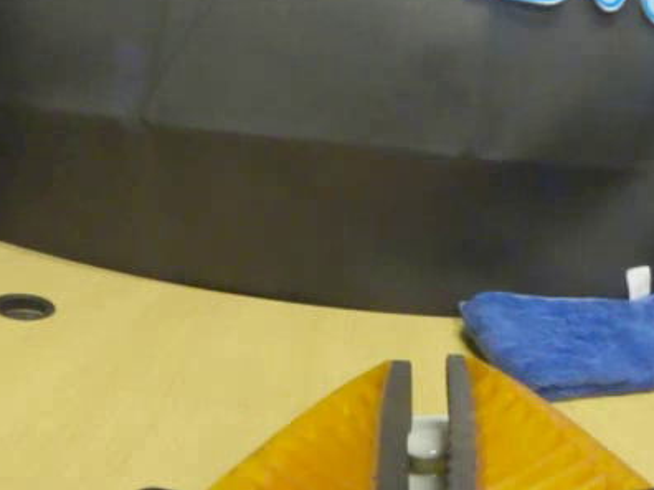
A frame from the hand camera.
1. Estimate, in the real 3D scene, the distance from pixel (456,315) to pixel (60,15).
Approx. 0.566 m.
2. Pixel (273,419) is how far from the camera?
Approx. 0.329 m.
3. Estimate the camera's range to pixel (456,315).
Approx. 0.563 m.
